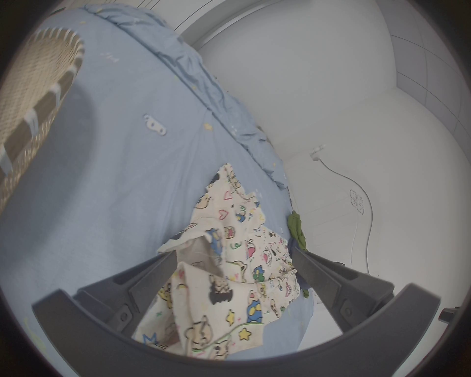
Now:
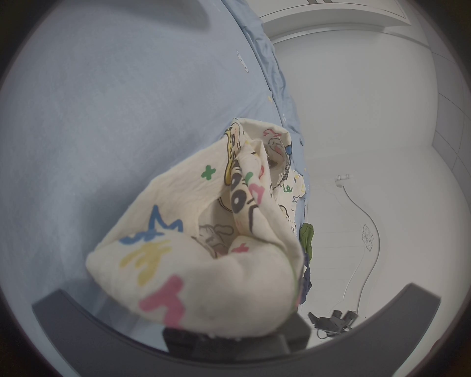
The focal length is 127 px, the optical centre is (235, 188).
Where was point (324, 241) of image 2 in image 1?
[316, 218]
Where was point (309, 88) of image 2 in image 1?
[256, 74]
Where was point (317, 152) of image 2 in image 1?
[284, 131]
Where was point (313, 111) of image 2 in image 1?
[268, 94]
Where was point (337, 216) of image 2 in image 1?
[322, 190]
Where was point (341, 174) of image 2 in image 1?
[315, 146]
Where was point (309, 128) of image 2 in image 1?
[270, 112]
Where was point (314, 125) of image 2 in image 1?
[273, 107]
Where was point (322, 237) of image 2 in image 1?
[314, 214]
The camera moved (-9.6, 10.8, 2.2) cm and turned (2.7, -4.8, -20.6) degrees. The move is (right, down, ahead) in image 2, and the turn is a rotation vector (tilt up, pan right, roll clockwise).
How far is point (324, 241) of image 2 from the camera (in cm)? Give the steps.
Match in image 1: (316, 218)
Lens distortion: too large to triangulate
Depth ~ 85.7 cm
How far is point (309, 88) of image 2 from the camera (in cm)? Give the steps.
Match in image 1: (256, 74)
Lens distortion: too large to triangulate
Depth ~ 104.3 cm
